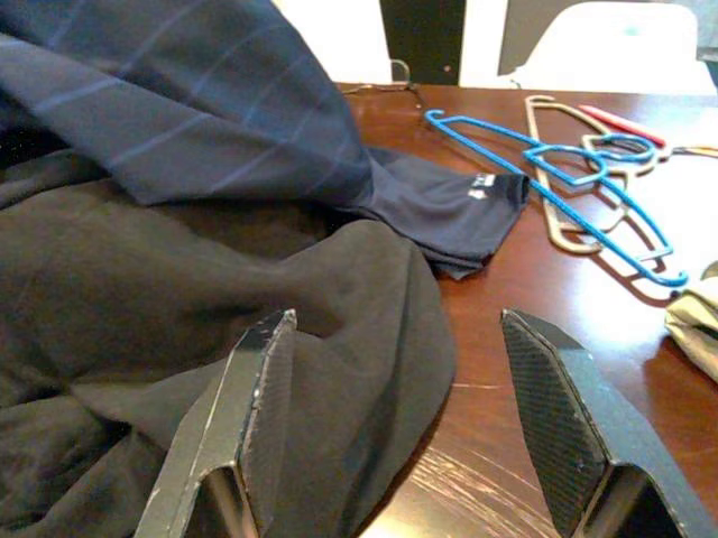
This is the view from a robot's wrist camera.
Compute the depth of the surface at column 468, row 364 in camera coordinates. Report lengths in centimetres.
25.9
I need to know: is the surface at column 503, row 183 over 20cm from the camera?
Yes
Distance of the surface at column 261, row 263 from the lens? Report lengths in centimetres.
21.4
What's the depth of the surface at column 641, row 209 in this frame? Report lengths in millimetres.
372
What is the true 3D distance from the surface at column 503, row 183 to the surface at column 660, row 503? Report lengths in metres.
0.367
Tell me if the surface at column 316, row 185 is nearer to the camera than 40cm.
Yes
